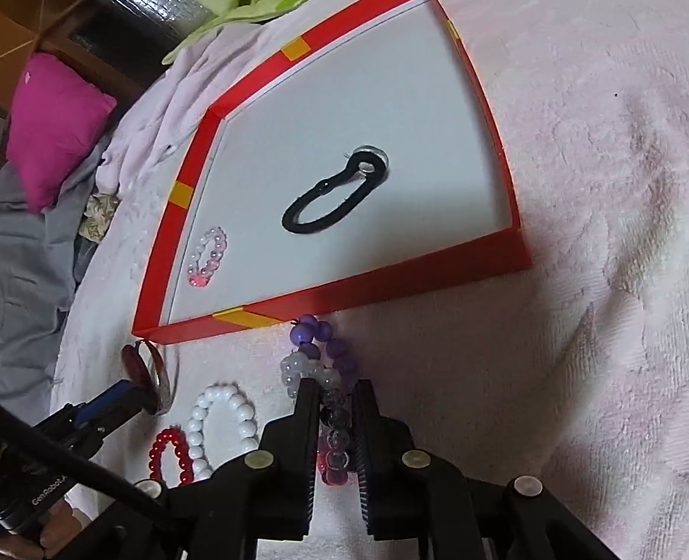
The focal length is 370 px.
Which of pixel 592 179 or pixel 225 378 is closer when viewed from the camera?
pixel 592 179

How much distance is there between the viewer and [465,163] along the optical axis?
0.521ft

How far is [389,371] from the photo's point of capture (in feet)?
0.48

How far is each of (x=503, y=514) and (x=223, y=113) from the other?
41.8 cm

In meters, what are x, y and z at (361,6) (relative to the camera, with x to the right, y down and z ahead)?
(0.018, -0.239, 0.253)

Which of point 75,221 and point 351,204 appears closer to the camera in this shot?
point 351,204

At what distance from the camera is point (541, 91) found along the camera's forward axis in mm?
155

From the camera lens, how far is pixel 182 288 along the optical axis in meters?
0.27

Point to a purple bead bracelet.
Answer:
(323, 355)

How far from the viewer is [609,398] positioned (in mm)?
92

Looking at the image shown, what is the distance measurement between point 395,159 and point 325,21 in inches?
7.62

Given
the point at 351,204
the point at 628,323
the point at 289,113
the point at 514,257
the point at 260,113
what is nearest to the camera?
the point at 628,323

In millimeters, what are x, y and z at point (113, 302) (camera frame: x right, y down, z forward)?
(-295, 26, 399)

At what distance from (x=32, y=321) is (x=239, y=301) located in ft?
2.47

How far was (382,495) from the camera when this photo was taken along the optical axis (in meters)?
0.07

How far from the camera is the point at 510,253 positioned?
0.12 metres

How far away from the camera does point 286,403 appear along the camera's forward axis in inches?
6.73

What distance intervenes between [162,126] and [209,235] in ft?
1.36
